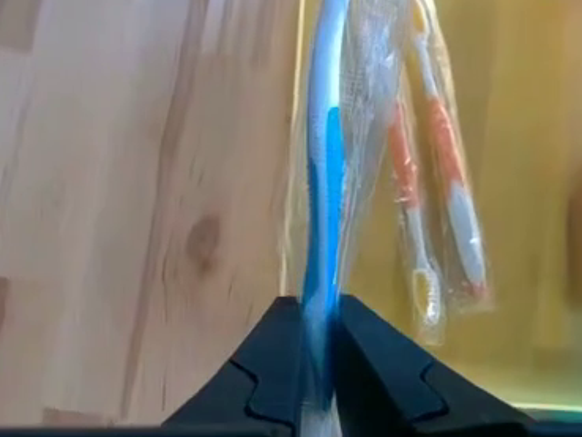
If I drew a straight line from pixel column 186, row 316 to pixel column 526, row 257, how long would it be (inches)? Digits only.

7.8

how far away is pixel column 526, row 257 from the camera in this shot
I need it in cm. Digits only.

30.5

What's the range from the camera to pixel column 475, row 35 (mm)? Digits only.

320

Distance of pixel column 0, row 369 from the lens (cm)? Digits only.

26.2

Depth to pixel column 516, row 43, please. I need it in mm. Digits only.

322

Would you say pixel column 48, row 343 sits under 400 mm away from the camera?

Yes

